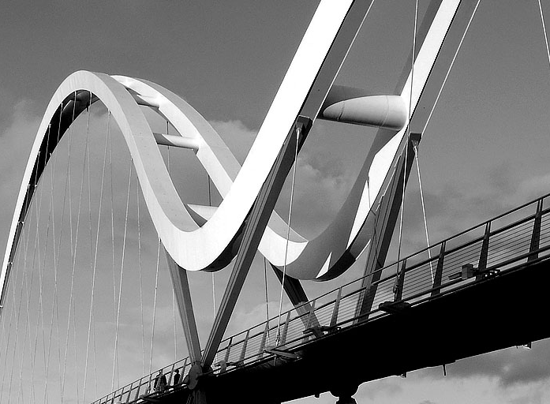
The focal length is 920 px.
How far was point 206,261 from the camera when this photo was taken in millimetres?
26899

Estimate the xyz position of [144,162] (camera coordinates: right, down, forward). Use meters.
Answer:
(-4.49, -1.35, 31.92)

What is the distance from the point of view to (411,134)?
22.7 metres

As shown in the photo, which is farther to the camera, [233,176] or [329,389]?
[233,176]

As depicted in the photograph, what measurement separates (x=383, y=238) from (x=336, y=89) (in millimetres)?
3839

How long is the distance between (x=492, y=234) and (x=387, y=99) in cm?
789

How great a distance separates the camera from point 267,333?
2248 cm

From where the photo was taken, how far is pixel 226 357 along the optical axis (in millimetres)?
24718

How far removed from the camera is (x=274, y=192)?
23.0 metres

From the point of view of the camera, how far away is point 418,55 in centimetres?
2251

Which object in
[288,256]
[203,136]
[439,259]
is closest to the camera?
[439,259]

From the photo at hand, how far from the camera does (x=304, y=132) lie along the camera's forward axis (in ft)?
72.1

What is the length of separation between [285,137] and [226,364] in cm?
649

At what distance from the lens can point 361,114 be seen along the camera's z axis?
875 inches

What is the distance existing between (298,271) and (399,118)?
5834 millimetres

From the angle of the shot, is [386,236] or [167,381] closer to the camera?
[386,236]

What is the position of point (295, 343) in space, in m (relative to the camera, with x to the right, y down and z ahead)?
(0.46, 3.12, 20.60)

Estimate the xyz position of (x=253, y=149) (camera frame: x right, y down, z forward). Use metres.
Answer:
(-0.53, -1.32, 23.14)

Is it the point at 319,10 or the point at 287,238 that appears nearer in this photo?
the point at 319,10

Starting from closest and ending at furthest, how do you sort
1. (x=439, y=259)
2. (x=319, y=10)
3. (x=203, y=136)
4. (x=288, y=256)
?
(x=439, y=259) < (x=319, y=10) < (x=288, y=256) < (x=203, y=136)

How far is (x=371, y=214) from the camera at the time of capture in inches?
923

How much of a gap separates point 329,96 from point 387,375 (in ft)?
22.1

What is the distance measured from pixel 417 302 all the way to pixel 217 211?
9.74 meters
